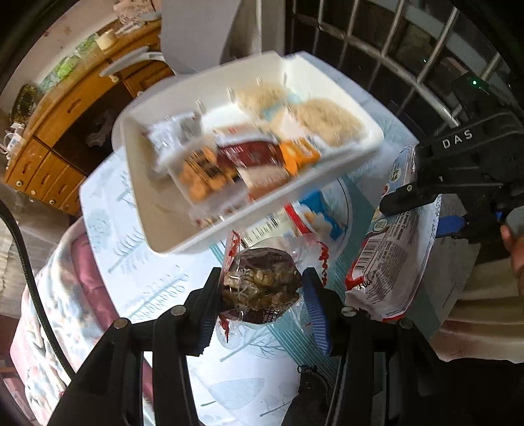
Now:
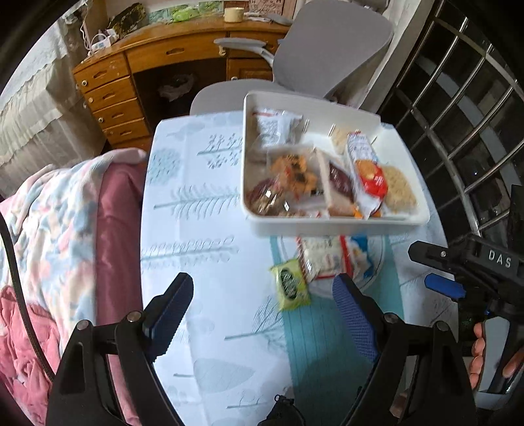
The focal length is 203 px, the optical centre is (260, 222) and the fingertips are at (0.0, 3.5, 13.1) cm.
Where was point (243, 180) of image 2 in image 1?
[142, 222]
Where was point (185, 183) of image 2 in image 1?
[120, 236]
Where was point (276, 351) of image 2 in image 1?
[273, 354]
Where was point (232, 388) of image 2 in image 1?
[253, 399]
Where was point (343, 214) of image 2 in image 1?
[273, 186]
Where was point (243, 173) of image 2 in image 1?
[139, 214]
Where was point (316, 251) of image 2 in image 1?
[263, 239]
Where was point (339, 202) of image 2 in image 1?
[262, 174]
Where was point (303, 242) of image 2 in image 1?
[244, 237]
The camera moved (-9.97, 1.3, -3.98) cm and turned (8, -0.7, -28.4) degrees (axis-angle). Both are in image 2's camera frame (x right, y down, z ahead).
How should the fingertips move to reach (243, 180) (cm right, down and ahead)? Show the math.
Match in image 1: (142, 222)
Lens distortion: too large to triangulate
Estimated depth ≈ 23.9 cm
Right of the camera = (x − centre x) × depth ÷ focal length = (243 − 260) × 23.9 ÷ 203 = -2.0 cm
Down from the camera = (y − centre y) × depth ÷ focal length = (180 − 222) × 23.9 ÷ 203 = -4.9 cm
From the fingertips = (right, down, depth) − fingertips = (-2.0, -4.9, 23.9) − (0.0, 3.5, 13.1) = (-2.0, -8.4, 10.8) cm
Is that point where the fingertips would close? no
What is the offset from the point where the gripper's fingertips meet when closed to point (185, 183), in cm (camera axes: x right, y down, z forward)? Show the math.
Match in image 1: (120, 236)
Lens distortion: too large to triangulate
Estimated depth ≈ 33.2 cm
Right of the camera ≈ -13.1 cm
Down from the camera ≈ -6.7 cm
From the fingertips = (right, down, depth) − fingertips = (-13.1, -6.7, 33.2) − (0.0, 3.5, 13.1) = (-13.1, -10.2, 20.1) cm
Is that point where the fingertips would close? no
